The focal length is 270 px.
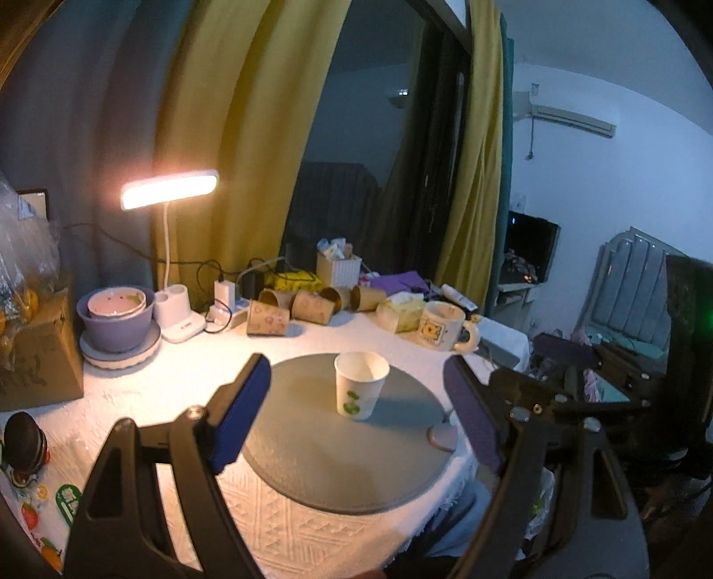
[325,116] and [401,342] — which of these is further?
[325,116]

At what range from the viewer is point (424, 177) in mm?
1208

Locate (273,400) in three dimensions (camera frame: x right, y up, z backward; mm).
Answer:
(-118, -164, -359)

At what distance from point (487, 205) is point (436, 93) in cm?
62.9

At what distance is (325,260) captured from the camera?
734mm

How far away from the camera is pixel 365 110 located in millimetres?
928

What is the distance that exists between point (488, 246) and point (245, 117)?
3.951 feet

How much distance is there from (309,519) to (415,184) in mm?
1356

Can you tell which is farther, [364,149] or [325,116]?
[364,149]

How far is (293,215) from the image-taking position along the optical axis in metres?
0.822

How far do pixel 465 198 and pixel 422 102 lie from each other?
1.838ft

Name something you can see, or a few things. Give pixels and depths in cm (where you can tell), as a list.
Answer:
- white paper cup [360, 384]: 32.1 cm
- cardboard box [36, 352]
- round grey mat [312, 446]: 29.3 cm

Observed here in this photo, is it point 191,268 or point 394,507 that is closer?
point 394,507

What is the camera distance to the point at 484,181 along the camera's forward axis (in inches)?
46.10

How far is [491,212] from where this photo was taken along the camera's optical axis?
1.199 meters

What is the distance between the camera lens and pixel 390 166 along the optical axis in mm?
1183

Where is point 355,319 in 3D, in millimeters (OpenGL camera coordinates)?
(1, -79, -668)

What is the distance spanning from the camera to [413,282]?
86.1 centimetres
